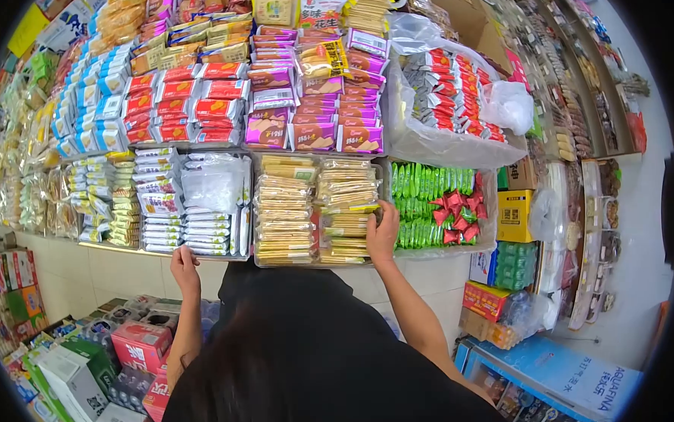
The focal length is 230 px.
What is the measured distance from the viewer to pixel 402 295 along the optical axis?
0.426m

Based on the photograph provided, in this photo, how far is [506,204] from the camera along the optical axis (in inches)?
50.48

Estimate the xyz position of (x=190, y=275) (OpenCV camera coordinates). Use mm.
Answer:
(-310, 138, 409)

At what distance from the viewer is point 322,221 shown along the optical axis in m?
0.583

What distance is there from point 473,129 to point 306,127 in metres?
0.458

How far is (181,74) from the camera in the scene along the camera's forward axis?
0.304 meters

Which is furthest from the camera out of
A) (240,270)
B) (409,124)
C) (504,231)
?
(504,231)

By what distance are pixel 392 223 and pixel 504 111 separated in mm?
444

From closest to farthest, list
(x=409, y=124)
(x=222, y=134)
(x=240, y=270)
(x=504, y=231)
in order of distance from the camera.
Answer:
(x=222, y=134)
(x=409, y=124)
(x=240, y=270)
(x=504, y=231)

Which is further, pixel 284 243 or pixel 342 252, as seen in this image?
pixel 342 252

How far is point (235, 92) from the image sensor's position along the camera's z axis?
336mm

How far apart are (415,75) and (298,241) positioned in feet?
1.813

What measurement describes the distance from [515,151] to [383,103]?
1.406 ft

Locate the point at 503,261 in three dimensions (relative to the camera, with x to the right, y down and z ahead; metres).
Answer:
(1.198, 0.352, 1.325)

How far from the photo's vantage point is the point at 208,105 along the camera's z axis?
32.8 centimetres

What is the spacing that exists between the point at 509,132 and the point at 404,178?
0.404 metres

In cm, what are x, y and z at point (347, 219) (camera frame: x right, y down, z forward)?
(2.4, 1.9, 54.7)

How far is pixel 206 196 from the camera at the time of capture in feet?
1.424

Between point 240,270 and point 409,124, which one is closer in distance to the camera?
point 409,124

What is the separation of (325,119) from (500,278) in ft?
5.363

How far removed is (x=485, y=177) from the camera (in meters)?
0.697

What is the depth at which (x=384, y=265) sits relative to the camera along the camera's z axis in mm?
483

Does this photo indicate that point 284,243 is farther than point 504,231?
No
